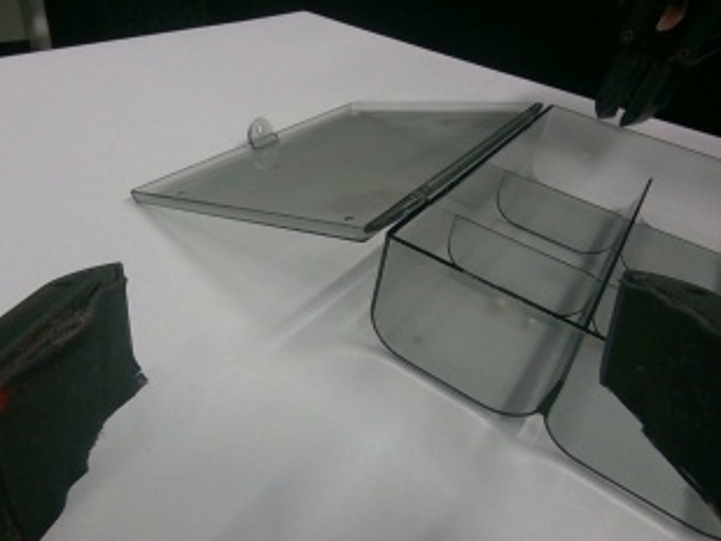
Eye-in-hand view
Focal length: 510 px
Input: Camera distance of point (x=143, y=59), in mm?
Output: About 368 millimeters.
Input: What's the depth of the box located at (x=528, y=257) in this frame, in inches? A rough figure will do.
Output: Looks like 9 inches.
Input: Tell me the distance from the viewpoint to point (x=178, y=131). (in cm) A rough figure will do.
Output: Roughly 28 centimeters.
